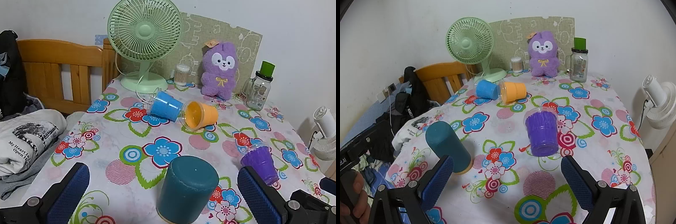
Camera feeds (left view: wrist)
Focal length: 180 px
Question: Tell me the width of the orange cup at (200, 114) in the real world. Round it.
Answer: Just about 9cm.

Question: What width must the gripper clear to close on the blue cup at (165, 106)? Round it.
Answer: Maybe 7cm.

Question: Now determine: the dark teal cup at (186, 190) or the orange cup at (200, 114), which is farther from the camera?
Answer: It's the orange cup.

